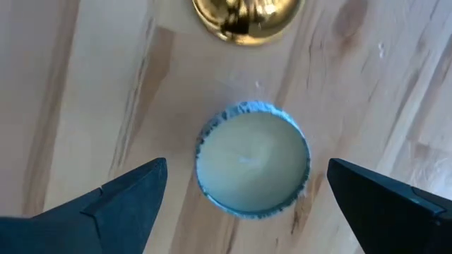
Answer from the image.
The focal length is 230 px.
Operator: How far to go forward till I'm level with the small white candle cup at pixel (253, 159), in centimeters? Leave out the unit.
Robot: 1.4
